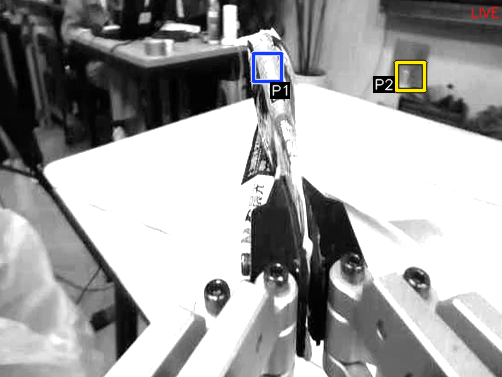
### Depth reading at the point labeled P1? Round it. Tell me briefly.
Roughly 15cm.

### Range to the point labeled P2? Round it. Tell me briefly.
Estimated at 170cm.

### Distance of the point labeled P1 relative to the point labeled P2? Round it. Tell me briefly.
~187cm

